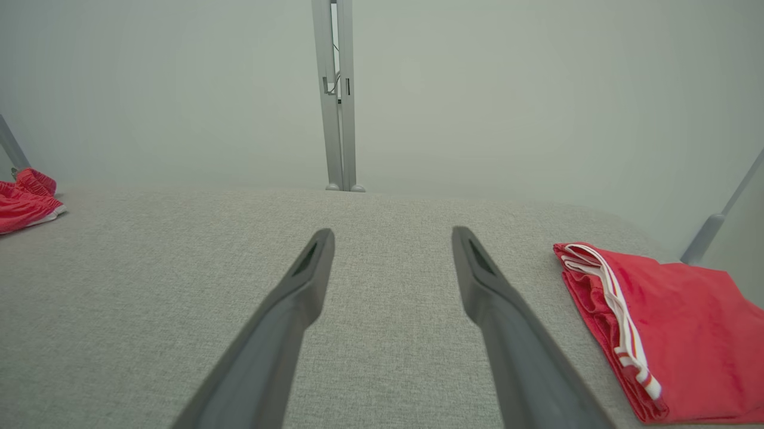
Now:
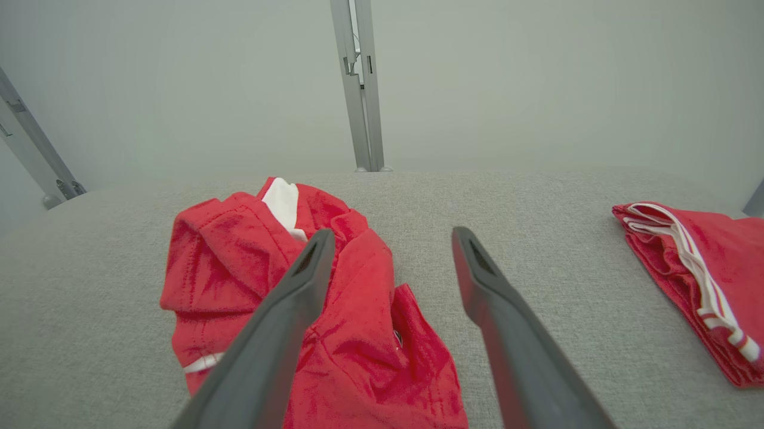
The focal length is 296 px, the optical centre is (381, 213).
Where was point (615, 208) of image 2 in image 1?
[555, 246]
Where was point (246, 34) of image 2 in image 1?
[227, 43]
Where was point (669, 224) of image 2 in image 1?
[599, 265]
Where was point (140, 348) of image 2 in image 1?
[75, 358]
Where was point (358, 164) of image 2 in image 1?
[330, 180]
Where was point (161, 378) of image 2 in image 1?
[93, 389]
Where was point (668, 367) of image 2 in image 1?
hidden
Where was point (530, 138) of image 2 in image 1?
[495, 169]
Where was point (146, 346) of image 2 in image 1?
[81, 356]
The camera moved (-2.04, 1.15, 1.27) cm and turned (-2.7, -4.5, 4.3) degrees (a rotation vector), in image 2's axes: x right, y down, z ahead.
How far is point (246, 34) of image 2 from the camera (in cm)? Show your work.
Same point in image 1: (227, 43)
Lens distortion: small
With the camera's turn undone = (227, 43) rotated by (2.7, 4.5, -4.3) degrees = (239, 42)
Disparity in y = 42 - 34 = 8 px, too small to triangulate
Depth ≈ 64.1 cm
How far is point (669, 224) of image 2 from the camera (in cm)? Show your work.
Same point in image 1: (599, 265)
Lens distortion: too large to triangulate
Depth ≈ 25.4 cm
